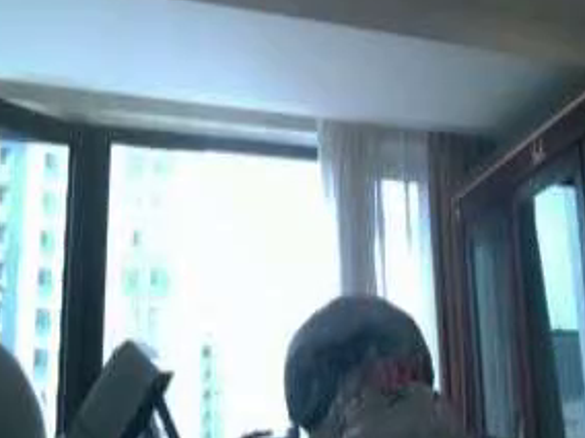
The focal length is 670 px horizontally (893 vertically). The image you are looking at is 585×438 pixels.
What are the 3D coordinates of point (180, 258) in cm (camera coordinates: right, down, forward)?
(-48.5, 13.0, 297.3)

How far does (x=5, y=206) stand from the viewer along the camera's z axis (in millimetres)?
2765

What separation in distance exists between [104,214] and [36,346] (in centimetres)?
48.5

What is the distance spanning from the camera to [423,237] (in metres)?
2.998

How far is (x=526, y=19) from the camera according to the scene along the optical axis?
7.987 feet

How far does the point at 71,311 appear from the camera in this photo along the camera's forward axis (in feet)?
9.164

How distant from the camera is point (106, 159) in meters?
2.916

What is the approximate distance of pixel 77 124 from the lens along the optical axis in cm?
286.8

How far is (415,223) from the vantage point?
3.013 metres

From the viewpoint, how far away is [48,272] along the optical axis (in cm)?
279.2

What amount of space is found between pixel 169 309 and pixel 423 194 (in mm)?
1197

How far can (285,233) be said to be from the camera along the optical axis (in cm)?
308.1

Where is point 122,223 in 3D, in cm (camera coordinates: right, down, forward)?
(-72.3, 1.5, 293.0)

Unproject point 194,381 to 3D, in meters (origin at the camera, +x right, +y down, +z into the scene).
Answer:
(-0.418, 0.531, 2.926)
